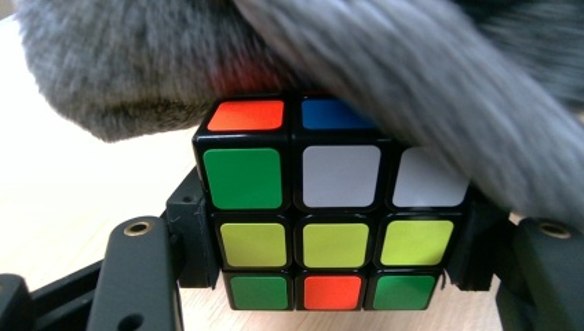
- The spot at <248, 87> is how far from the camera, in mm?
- Depth: 78 mm.
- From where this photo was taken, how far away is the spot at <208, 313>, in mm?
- 145 mm, roughly.
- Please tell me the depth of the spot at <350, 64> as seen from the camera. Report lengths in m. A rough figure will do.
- About 0.06 m from the camera.
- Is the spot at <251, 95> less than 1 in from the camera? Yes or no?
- no
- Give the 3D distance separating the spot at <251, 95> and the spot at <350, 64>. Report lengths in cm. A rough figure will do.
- 3 cm or so.
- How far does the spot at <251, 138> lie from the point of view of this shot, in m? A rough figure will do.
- The camera is 0.07 m from the spot at <251, 138>.
